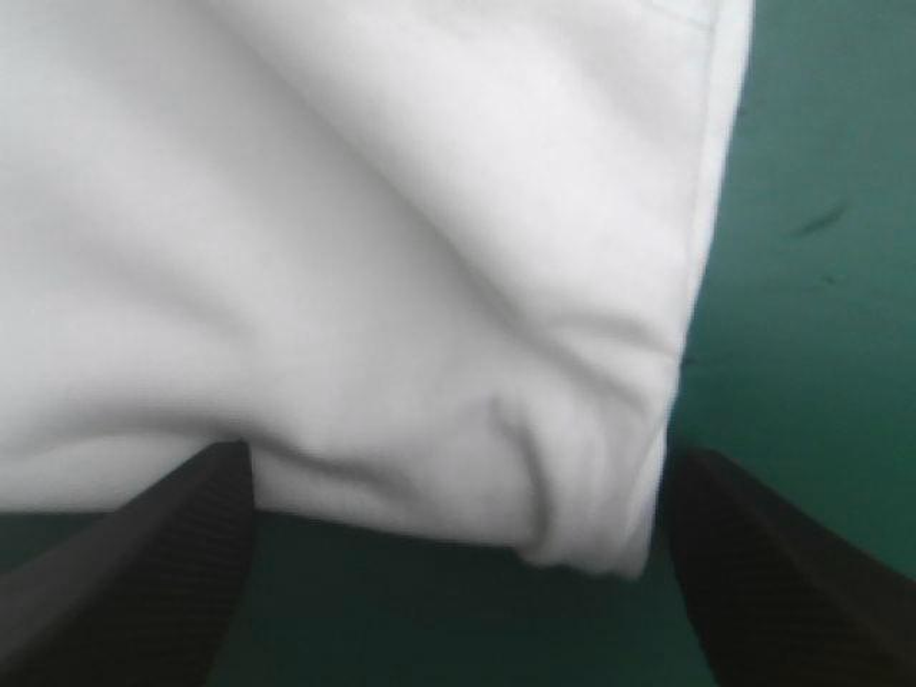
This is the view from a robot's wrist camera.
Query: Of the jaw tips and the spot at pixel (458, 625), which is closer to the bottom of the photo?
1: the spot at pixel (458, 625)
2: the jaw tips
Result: 1
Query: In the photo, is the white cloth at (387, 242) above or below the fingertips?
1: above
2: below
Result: 1
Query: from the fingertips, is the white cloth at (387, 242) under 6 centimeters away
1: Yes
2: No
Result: 1
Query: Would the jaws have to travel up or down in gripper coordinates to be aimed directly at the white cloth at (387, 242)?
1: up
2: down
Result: 1
